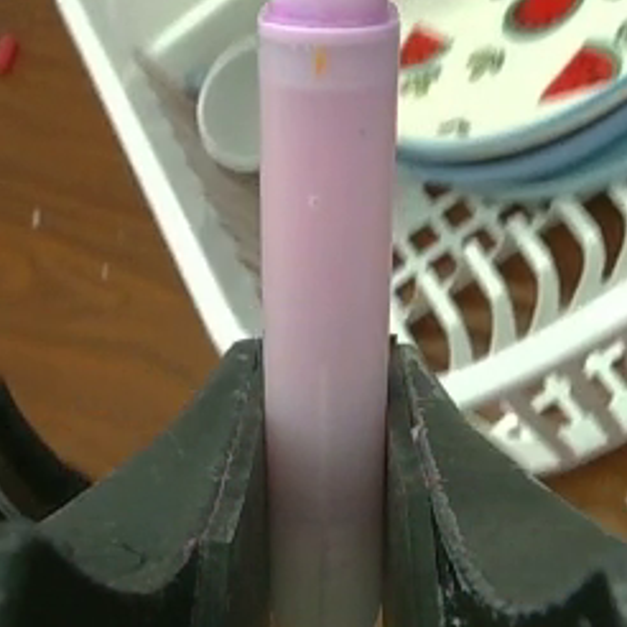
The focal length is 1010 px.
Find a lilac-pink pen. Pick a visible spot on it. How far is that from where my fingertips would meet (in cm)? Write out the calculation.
Where the fingertips would meet: pixel (326, 363), depth ≈ 14.9 cm
Lilac-pink pen: pixel (330, 205), depth ≈ 10.5 cm
Ahead = object depth − fingertip depth = 10.5 − 14.9 = -4.4 cm
Right of the fingertips ≈ 0.1 cm
Down from the fingertips ≈ -2.2 cm
Distance = √(ahead² + right² + down²) = √((-4.4)² + 0.1² + (-2.2)²) = 4.9 cm
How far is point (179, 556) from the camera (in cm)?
7.4
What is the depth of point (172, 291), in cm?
59.8
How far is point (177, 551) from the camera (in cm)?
7.6
